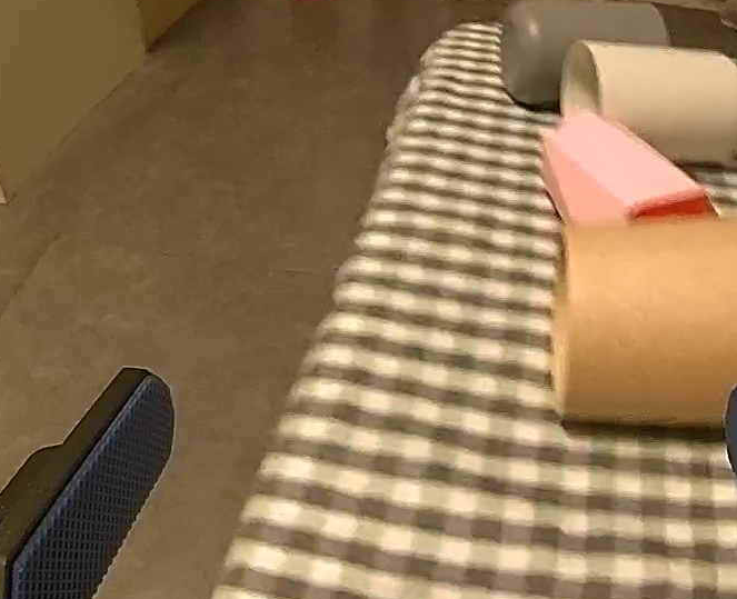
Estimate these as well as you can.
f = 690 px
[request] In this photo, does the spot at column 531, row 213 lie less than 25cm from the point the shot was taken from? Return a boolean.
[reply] false
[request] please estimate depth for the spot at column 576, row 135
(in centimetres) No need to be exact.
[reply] roughly 31cm
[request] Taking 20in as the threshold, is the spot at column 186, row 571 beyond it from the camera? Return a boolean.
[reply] true
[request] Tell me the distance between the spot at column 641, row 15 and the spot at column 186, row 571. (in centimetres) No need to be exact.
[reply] roughly 71cm
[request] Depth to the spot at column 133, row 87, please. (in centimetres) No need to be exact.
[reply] roughly 146cm
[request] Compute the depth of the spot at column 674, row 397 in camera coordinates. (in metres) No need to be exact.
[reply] roughly 0.21m
